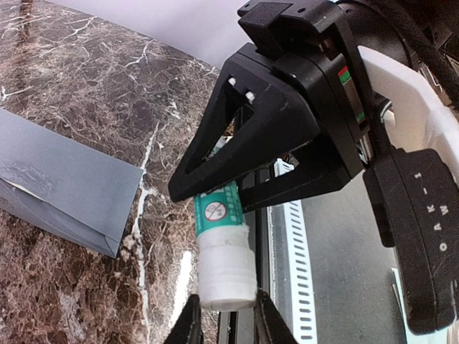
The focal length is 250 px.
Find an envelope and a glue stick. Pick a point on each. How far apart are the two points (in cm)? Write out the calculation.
Envelope: at (61, 185), depth ≈ 19.9 cm
Glue stick: at (226, 272), depth ≈ 8.6 cm
Gap in the image plane ≈ 15.7 cm
Depth gap = 19.9 - 8.6 = 11.3 cm
Distance = √(gap in the image plane² + depth gap²) = √(15.7² + 11.3²) = 19.3 cm
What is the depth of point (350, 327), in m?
0.254
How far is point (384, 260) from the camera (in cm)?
39.9
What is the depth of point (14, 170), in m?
0.177
